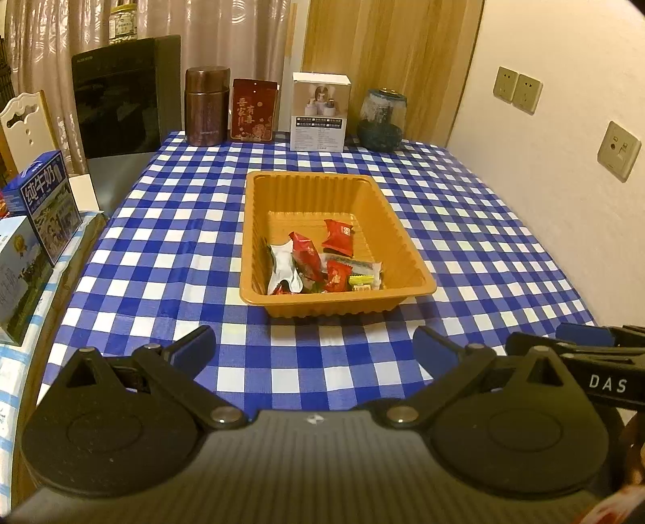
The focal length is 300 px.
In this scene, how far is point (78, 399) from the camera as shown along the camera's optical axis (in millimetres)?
51

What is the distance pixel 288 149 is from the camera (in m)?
0.714

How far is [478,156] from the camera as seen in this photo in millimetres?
748

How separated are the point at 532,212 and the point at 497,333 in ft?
1.300

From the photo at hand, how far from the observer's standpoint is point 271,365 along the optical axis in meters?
0.294

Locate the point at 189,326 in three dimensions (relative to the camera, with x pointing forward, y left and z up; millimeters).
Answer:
(312, 140, -81)

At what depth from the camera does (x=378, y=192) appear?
0.471 meters

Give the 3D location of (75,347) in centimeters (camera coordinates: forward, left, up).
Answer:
(25.2, 27.4, -10.7)

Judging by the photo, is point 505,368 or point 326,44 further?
point 326,44

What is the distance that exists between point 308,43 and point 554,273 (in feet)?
2.589

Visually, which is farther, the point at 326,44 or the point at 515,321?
the point at 326,44

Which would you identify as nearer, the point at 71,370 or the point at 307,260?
the point at 71,370

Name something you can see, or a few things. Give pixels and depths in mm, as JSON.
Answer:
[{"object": "tray", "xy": [407, 246], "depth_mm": 371}]

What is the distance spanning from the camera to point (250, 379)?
27.8 cm

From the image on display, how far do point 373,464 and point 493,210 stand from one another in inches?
28.58

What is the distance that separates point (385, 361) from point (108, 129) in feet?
3.296

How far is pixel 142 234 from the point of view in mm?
411

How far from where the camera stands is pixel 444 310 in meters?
0.376
